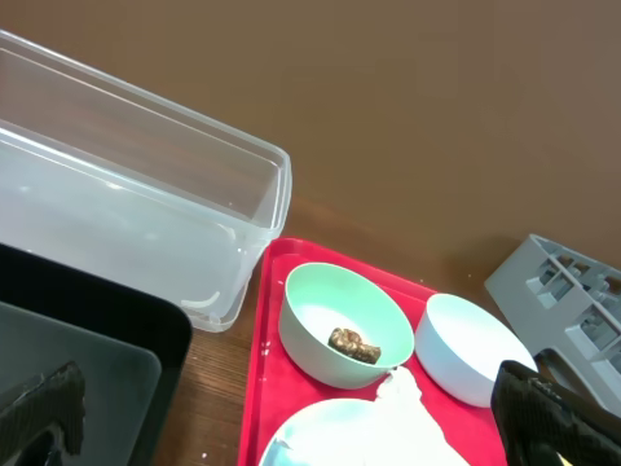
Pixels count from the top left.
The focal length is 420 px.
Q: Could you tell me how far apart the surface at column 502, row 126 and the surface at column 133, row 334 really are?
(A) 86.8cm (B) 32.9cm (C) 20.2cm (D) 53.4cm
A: D
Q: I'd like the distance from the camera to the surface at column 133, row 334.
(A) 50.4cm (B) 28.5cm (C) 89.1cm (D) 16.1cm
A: B
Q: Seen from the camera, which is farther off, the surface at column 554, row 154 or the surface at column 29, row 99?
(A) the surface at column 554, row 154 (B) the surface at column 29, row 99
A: A
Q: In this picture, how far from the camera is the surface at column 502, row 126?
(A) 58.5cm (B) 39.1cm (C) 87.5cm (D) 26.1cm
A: A
